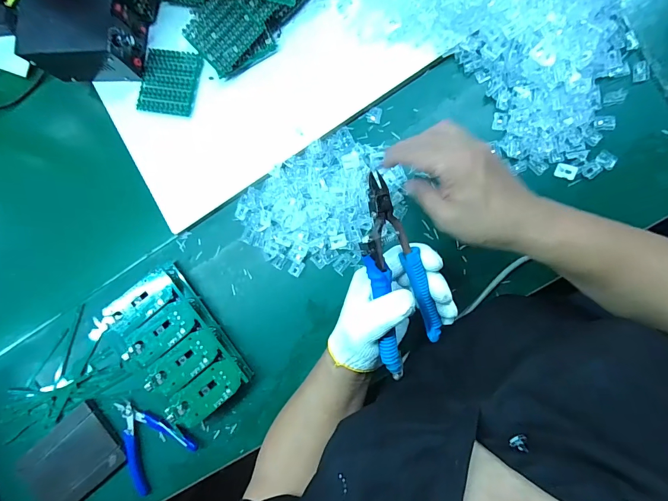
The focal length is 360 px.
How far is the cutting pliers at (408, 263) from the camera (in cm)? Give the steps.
Edge pixels: (369, 187), (403, 372)
Real size across the view ≈ 18.2 cm
Size in the image = √((403 − 369)² + (372 − 187)²) = 188 px
Depth = focal length × real size / size in the image = 360 × 18.2 / 188 = 34.9 cm
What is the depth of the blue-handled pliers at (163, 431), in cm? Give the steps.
Edge pixels: (115, 402), (144, 496)
Real size across the view ≈ 12.6 cm
Size in the image = √((144 − 115)² + (496 − 402)²) = 98 px
Depth = focal length × real size / size in the image = 360 × 12.6 / 98 = 46.3 cm
